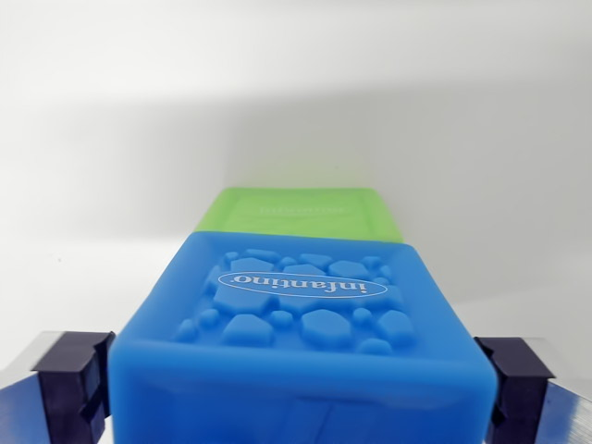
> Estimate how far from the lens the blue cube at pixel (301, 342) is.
Looks like 0.07 m.
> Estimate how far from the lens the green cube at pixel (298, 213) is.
Looks like 0.14 m.
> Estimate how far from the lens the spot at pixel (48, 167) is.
Looks like 0.16 m.
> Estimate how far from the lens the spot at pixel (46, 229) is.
Looks like 0.17 m.
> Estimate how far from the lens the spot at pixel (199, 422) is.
Looks like 0.07 m.
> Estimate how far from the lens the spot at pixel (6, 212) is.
Looks like 0.17 m.
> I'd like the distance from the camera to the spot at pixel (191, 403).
That's 0.07 m.
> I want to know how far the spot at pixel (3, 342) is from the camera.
It's 0.18 m away.
